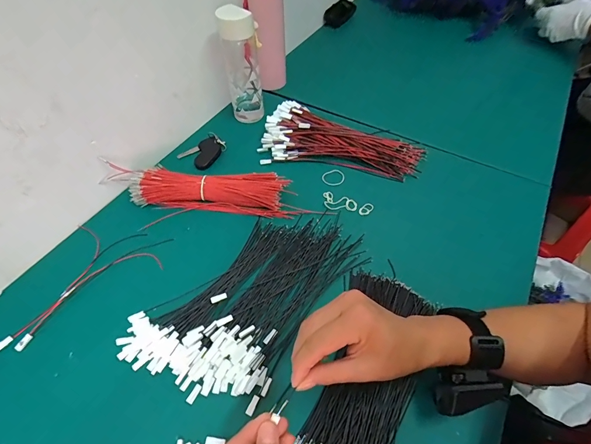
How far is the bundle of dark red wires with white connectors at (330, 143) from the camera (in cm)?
58.7
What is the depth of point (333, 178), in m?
0.556
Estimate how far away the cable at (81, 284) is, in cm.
44.2
